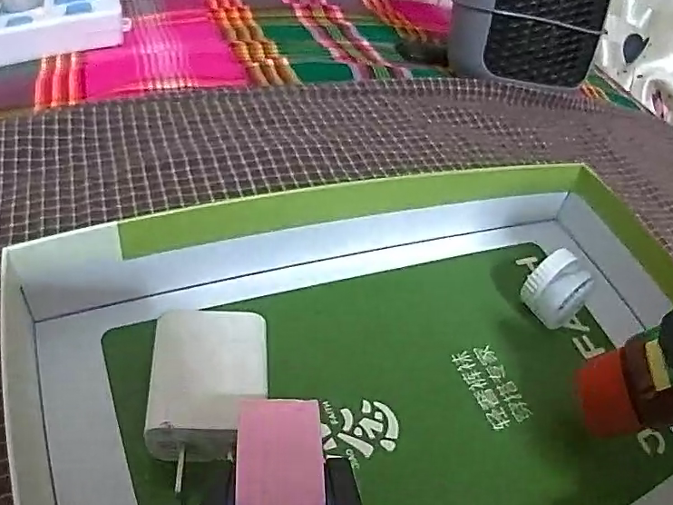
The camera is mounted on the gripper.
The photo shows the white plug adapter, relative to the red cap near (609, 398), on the left.
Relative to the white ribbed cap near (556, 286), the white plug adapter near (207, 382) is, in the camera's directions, 12.0 centimetres left, 3.0 centimetres down and 3.6 centimetres back.
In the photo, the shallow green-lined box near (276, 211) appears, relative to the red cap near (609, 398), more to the left.
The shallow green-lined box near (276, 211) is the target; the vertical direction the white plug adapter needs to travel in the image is up.
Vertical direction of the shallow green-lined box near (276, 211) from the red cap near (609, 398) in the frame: up
